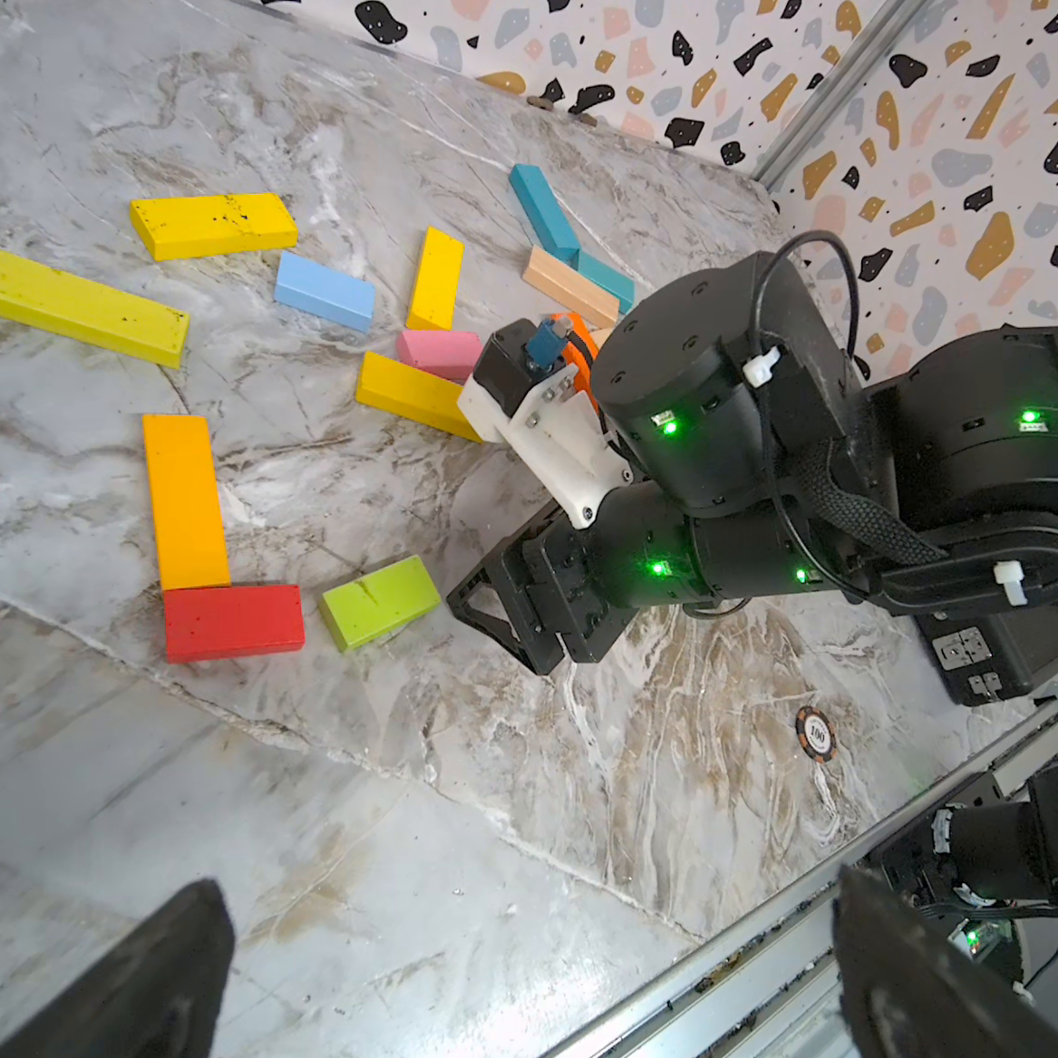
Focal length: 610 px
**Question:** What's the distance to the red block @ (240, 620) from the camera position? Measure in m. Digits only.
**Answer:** 0.292

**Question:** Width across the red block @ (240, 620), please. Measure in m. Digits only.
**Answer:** 0.032

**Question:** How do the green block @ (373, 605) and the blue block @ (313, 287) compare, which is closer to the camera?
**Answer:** green block

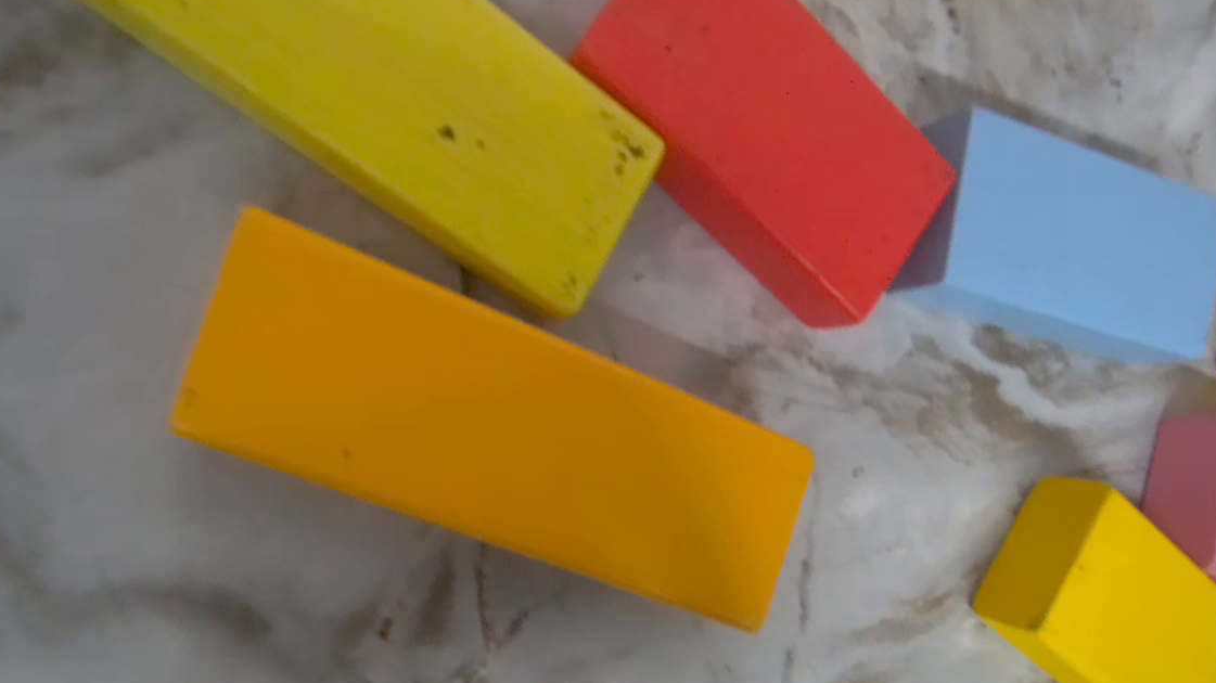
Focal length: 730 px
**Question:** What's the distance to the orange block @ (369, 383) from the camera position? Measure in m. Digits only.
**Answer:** 0.099

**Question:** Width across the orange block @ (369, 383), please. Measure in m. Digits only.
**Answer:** 0.029

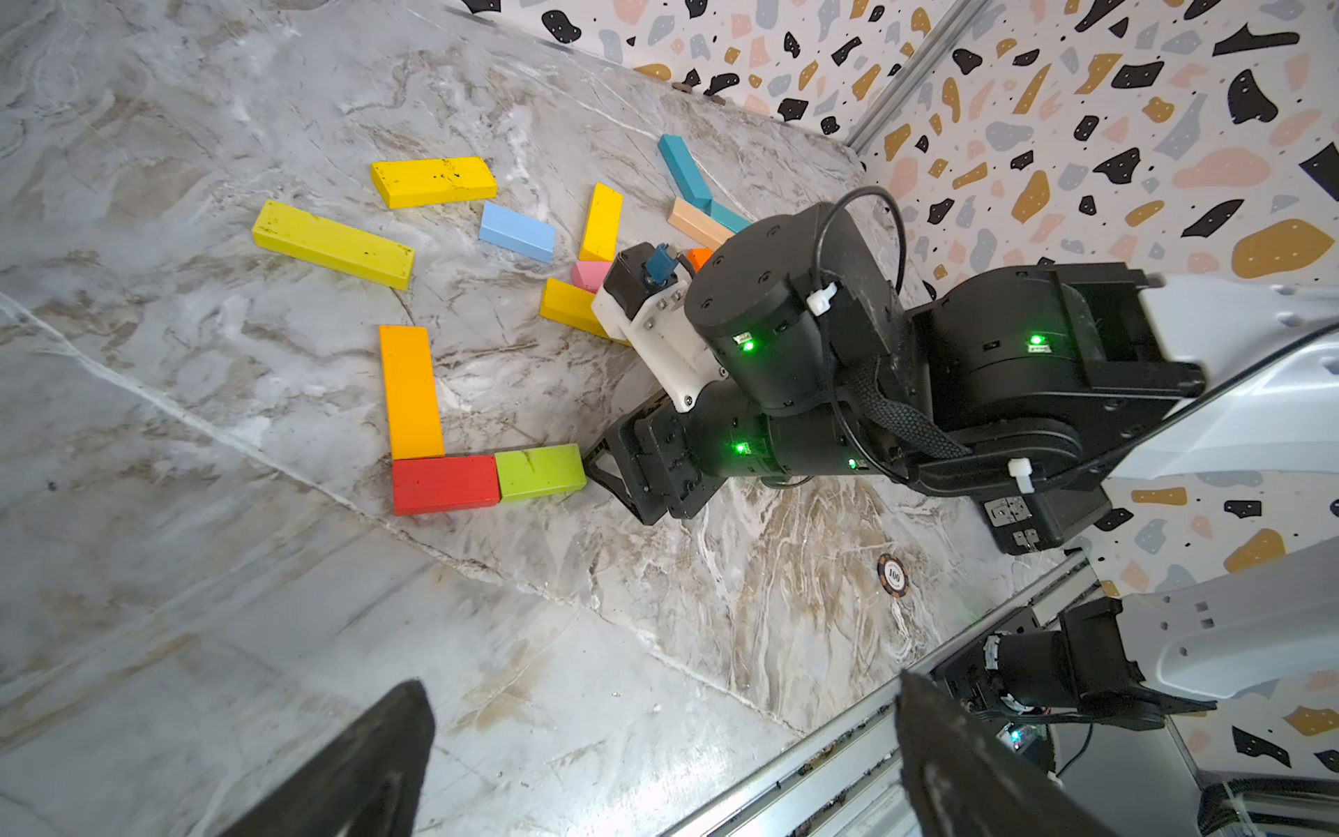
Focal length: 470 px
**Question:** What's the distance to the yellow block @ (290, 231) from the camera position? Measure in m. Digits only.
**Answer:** 0.310

